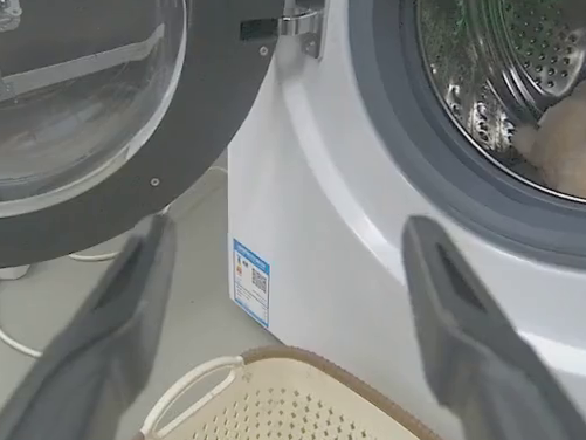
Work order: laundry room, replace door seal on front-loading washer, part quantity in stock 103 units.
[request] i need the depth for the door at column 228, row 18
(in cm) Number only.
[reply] 45.6
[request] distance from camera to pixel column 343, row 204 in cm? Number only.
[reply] 55.8
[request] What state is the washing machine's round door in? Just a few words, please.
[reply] Swung wide open
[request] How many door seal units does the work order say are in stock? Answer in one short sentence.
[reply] The work order lists 103 units in stock.
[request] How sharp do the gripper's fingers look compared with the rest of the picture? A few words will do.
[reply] Blurry and out of focus
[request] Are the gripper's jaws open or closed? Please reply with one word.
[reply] Open
